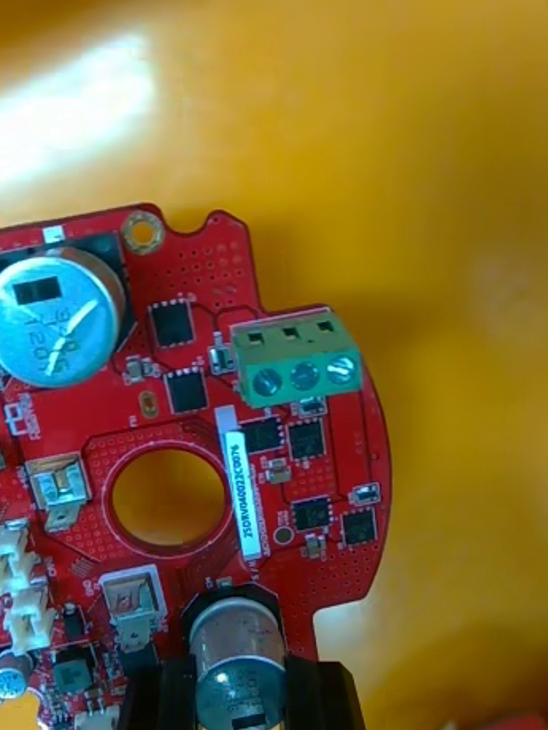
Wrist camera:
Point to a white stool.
I can't see the white stool here.
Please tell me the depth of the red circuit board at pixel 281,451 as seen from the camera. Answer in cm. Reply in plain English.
It's about 10.1 cm away.
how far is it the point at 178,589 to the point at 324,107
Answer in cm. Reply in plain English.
Around 8.4 cm.
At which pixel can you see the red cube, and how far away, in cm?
I can't find the red cube in this picture.
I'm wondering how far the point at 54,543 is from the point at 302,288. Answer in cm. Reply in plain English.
About 6.1 cm apart.
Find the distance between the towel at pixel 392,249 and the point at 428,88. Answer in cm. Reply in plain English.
I don't see the towel anywhere in the frame.
